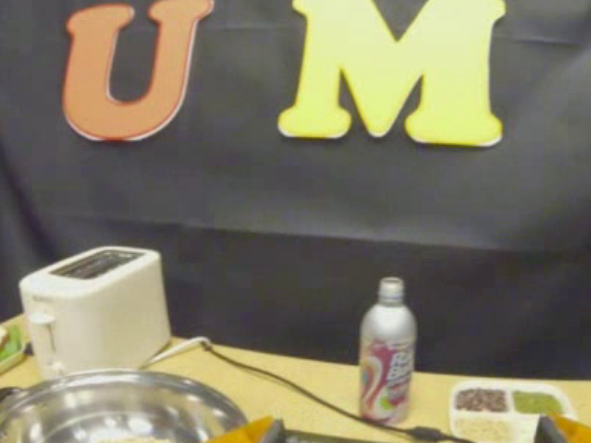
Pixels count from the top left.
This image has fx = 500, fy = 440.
Q1. Which of these two is further from the camera: pixel (79, 338), pixel (303, 285)? Return JSON.
A1. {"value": "pixel (303, 285)"}

Q2. Please report the distance between the lens and the pot at pixel (99, 417). Report lengths in cm. Roughly is fine. Return JSON.
A2. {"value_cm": 49}

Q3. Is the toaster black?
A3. No, it's white.

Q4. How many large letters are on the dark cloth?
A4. Two.

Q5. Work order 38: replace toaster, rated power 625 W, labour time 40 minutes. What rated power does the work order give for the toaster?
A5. 625 W.

Q6. From where the camera is, is pixel (422, 265) the more distant one compared to pixel (121, 302)? Return JSON.
A6. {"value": true}

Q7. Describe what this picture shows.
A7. A white toaster, a shiny metal bowl or pan, a bottle and a divided white tray sit on a light tabletop in front of a dark cloth with large colourful letters on it.

Q8. Depth check: which is nearer the camera, pixel (99, 366) or pixel (495, 335)? Return JSON.
A8. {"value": "pixel (99, 366)"}

